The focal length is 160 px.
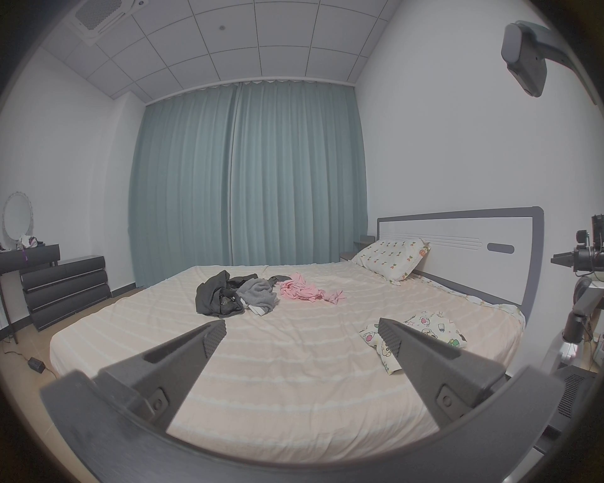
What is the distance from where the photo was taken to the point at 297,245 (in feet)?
6.294

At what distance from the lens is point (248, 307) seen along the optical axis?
694 millimetres

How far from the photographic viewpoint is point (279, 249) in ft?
6.197

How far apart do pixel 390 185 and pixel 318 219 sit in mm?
882

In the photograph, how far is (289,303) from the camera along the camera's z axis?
761 mm

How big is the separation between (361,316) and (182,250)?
208.1 centimetres

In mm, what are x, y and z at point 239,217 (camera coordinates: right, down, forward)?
(-713, -285, 1810)

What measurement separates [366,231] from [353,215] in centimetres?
26.6

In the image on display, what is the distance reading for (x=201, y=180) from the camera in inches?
67.85

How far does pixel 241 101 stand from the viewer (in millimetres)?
1680

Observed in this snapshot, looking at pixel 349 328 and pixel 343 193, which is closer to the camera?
pixel 349 328

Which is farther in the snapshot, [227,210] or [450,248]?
[227,210]

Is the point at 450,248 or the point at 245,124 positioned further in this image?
the point at 245,124

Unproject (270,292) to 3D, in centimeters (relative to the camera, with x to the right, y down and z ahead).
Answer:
(-15.1, 25.2, 78.7)

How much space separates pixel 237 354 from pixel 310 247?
1.580 m

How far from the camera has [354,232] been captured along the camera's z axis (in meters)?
2.037

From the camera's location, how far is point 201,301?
2.090 ft

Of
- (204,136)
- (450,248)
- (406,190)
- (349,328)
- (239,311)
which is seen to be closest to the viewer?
(349,328)

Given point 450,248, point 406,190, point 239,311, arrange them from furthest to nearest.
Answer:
point 406,190 → point 450,248 → point 239,311

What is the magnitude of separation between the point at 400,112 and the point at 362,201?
111.0 cm

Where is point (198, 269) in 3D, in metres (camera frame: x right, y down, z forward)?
(-0.939, 0.259, 1.336)

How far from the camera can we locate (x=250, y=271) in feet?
4.388

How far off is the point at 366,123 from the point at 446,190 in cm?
148.3
